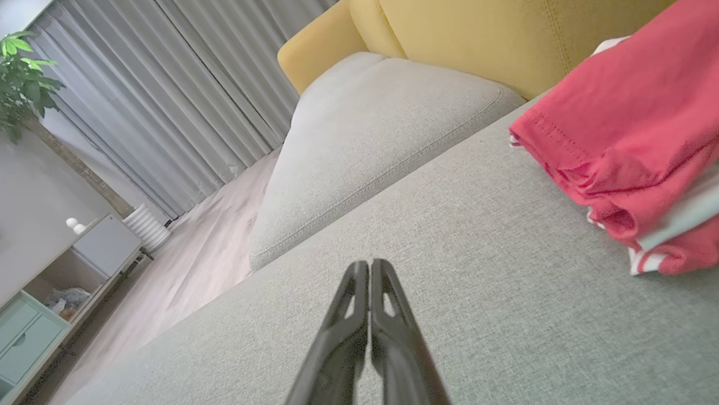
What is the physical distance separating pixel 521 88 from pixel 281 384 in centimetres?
57.6

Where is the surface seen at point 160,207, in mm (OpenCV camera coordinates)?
(-2105, 58, 3831)

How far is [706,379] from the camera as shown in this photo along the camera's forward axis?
0.116m

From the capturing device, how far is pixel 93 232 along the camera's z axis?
251.3cm

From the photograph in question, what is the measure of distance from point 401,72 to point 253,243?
0.632 meters

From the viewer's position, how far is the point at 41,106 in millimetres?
2631

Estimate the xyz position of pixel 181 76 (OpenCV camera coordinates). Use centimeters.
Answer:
(-161.2, -113.8, 341.6)

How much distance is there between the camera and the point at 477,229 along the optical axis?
247 mm

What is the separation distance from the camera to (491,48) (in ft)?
2.095

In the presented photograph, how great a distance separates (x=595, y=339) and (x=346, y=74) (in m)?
1.739

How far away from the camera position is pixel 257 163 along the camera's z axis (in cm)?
367.6

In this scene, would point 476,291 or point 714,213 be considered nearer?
point 714,213

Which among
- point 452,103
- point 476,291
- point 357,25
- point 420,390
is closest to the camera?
point 420,390

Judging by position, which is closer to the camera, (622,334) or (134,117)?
(622,334)

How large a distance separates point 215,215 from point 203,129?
3.834ft

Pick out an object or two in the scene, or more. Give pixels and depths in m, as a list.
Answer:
- garment [679,113]: 0.171 m
- TV cabinet [9,317]: 1.751 m

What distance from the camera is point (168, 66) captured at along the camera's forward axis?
3372 mm

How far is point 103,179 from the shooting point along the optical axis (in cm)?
312.0
